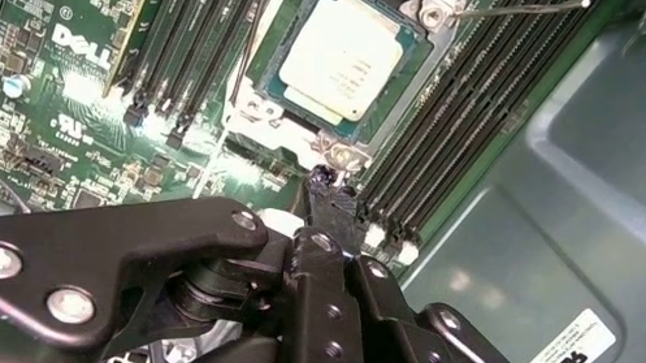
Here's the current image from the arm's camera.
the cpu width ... 1.7 inches.
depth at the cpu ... 8.5 inches.
